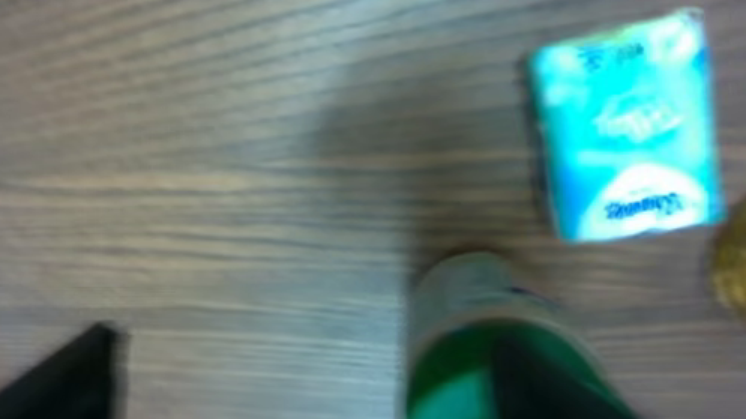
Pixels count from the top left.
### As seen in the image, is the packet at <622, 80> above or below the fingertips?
above

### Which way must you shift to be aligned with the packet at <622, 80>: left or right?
right

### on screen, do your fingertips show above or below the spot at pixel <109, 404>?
above

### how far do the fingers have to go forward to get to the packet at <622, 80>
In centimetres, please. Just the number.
9.0

